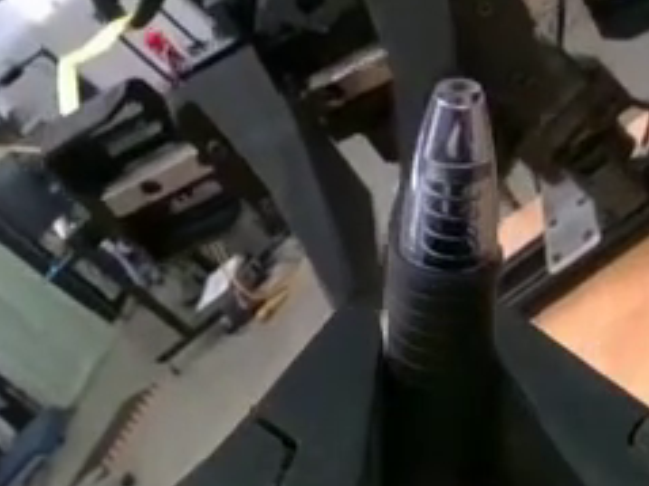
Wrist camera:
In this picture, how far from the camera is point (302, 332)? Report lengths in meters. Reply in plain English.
The distance from the camera to point (302, 332) is 3.9 m.
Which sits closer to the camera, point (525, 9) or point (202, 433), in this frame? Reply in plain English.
Weighing point (525, 9) against point (202, 433) for camera distance, the nearer is point (525, 9).
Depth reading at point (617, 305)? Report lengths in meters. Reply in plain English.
The estimated depth of point (617, 305) from the camera is 0.6 m.
